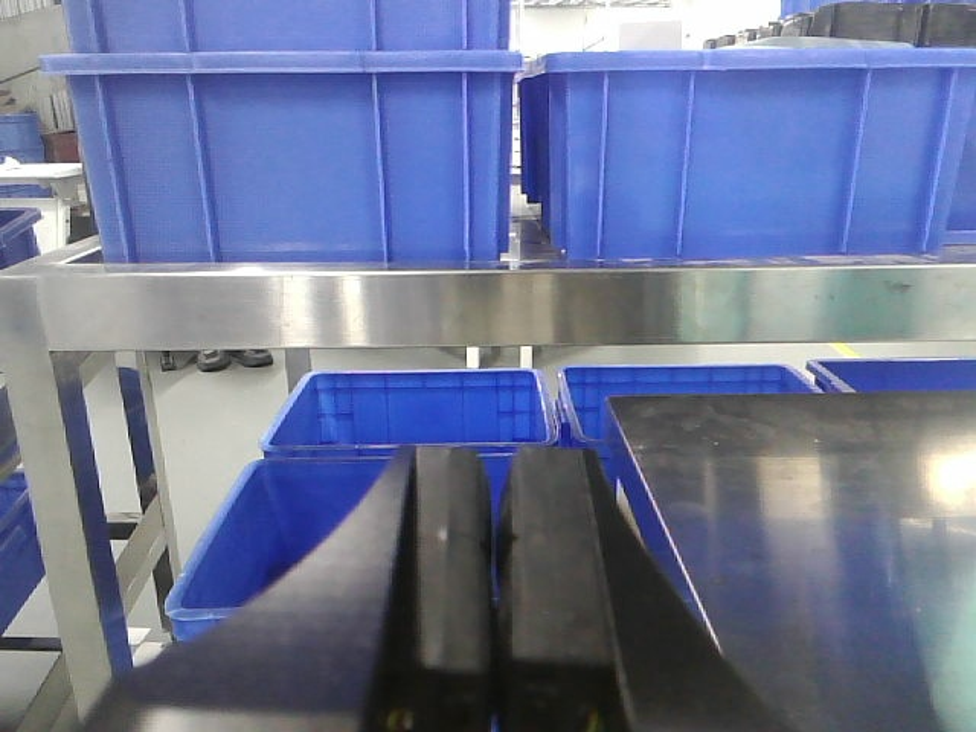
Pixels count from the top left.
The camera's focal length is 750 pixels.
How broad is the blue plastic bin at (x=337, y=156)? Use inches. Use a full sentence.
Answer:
The width of the blue plastic bin at (x=337, y=156) is 6.0 in.
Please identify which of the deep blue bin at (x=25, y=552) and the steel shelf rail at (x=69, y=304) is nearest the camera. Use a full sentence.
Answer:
Between the deep blue bin at (x=25, y=552) and the steel shelf rail at (x=69, y=304), the lens is nearest to the steel shelf rail.
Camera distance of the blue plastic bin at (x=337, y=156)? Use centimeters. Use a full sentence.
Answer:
The blue plastic bin at (x=337, y=156) is at a depth of 57.3 cm.
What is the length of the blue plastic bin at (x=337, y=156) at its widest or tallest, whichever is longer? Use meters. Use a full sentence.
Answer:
The actual length of the blue plastic bin at (x=337, y=156) is close to 0.316 m.
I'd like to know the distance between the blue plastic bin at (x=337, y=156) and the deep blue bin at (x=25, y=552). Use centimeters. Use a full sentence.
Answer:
The direct distance between the blue plastic bin at (x=337, y=156) and the deep blue bin at (x=25, y=552) works out to 95.7 cm.
